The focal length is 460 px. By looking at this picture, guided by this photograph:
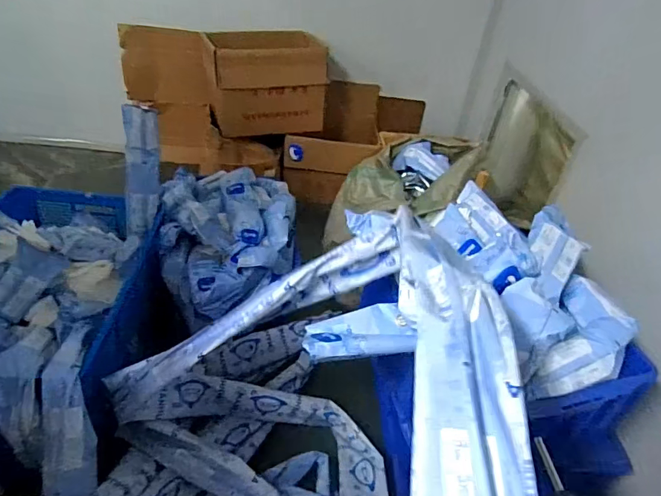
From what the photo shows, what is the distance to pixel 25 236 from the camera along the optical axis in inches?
50.70

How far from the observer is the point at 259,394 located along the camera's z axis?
1.443 m

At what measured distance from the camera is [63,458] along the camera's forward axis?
102.2cm

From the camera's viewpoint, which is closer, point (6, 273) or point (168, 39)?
point (6, 273)

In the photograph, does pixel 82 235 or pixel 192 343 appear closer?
pixel 192 343

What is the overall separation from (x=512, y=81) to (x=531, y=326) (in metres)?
1.780

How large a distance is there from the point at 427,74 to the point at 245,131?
3.583ft

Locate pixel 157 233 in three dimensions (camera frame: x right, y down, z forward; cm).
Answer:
(-58.5, -5.0, 156.0)

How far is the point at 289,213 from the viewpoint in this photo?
1.660 metres

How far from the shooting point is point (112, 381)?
1134 mm

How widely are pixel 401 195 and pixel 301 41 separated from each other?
3.388ft

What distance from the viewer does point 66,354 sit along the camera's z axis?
43.36 inches

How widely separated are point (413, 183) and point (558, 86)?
0.983 m

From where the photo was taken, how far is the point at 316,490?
1.328m

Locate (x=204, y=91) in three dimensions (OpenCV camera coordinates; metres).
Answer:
(-0.624, -0.777, 2.297)

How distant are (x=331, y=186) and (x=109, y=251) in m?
1.216

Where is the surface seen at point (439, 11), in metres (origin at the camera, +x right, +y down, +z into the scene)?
(0.585, -1.261, 2.472)

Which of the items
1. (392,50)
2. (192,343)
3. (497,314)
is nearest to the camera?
(497,314)

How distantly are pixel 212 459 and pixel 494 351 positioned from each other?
965mm

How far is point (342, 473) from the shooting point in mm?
1351

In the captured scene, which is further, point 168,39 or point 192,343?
point 168,39

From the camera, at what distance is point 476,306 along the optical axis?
0.589m

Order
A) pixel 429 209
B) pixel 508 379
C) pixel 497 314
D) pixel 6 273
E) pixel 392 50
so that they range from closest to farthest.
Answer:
pixel 508 379
pixel 497 314
pixel 6 273
pixel 429 209
pixel 392 50
